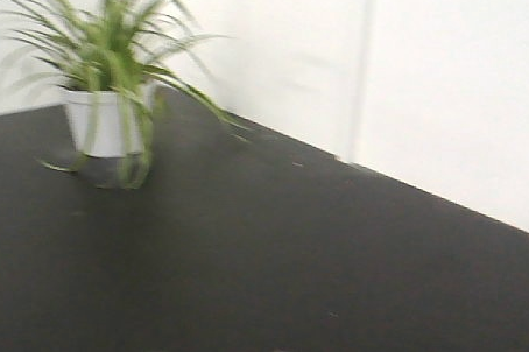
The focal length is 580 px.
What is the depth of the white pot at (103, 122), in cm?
108.0
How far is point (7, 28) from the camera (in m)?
1.30
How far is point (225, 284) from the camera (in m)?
0.71
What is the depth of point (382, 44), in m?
0.91
